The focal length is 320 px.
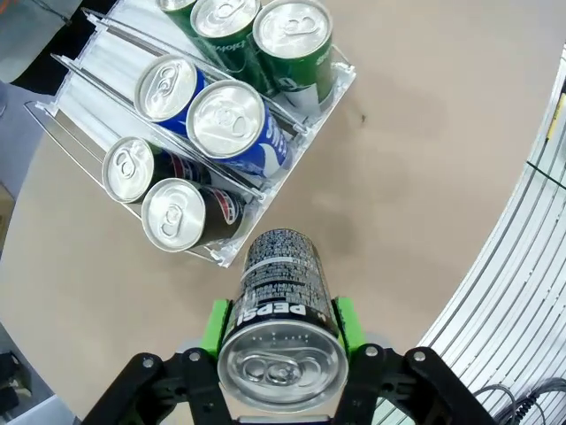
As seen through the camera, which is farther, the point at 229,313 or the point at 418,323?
the point at 418,323

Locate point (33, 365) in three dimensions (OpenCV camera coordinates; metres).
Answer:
(-0.462, 0.277, 0.405)

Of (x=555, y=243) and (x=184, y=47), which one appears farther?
(x=555, y=243)

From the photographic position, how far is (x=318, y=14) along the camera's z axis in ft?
0.602

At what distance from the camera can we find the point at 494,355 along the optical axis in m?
0.413

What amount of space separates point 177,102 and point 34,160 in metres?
0.380

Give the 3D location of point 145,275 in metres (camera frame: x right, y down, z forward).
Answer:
(-0.168, 0.074, 0.358)

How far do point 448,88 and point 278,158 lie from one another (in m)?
0.213

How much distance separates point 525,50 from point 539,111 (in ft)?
0.276

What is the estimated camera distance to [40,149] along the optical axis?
0.390m

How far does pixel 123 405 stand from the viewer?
0.076m

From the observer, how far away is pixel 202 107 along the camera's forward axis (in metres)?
0.194

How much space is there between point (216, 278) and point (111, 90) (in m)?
0.282

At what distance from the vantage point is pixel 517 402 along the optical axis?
0.397 meters

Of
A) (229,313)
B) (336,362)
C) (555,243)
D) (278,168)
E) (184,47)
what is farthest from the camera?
(555,243)

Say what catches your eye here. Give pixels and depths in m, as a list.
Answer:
- dispenser [97,62]: 0.364 m
- black Pepsi can [279,292]: 0.119 m

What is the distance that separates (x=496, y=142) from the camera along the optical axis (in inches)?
11.60

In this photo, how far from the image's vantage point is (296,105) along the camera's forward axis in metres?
0.289
